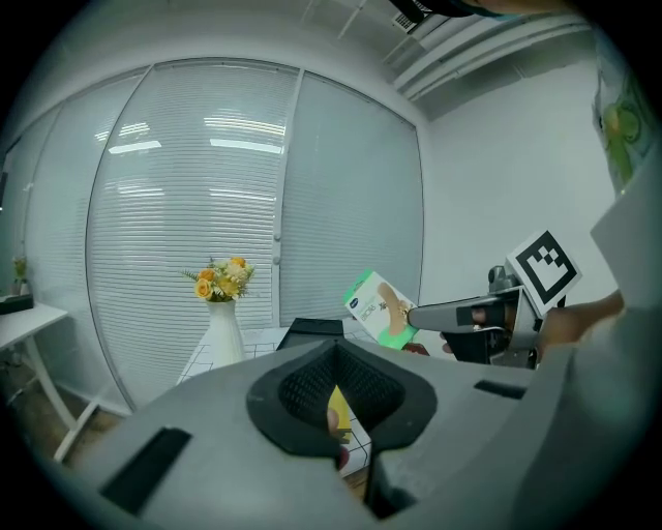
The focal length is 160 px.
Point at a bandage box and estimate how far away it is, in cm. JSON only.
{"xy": [373, 300], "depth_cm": 21.3}
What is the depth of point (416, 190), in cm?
109.2
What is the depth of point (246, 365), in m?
0.062
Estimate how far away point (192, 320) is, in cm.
55.7
